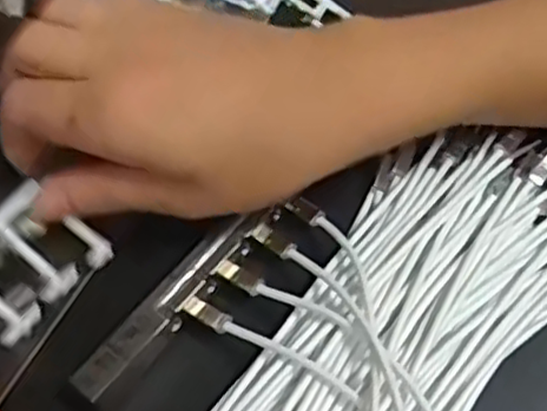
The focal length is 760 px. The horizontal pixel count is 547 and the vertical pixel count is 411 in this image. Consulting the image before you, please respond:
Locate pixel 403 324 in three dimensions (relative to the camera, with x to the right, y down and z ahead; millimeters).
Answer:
(54, 49, 309)

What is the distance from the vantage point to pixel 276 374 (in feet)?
1.003

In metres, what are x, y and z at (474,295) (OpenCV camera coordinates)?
(0.087, 0.039, 0.322)

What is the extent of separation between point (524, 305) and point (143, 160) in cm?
17.4

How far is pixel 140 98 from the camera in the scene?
0.285 meters

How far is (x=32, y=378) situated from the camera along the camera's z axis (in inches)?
12.18

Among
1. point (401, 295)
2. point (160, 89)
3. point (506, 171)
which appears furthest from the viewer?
point (506, 171)

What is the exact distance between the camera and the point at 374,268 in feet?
1.049

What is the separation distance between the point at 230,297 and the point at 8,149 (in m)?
0.111

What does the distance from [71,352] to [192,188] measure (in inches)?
3.44

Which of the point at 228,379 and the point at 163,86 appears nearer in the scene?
the point at 163,86

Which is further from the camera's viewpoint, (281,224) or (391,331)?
(281,224)

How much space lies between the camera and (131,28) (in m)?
0.301

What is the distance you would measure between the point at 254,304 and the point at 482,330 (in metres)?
0.098

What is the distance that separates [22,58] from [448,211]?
0.630ft

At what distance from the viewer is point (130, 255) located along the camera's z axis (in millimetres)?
337

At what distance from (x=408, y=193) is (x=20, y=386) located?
18.5 cm

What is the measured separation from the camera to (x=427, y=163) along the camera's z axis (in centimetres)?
36.4

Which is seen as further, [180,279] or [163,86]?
[180,279]

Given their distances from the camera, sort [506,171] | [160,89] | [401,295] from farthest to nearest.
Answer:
1. [506,171]
2. [401,295]
3. [160,89]

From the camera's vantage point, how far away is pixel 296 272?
333 mm

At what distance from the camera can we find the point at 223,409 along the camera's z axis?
30.6 centimetres

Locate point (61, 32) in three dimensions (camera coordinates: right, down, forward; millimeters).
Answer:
(-82, -68, 304)
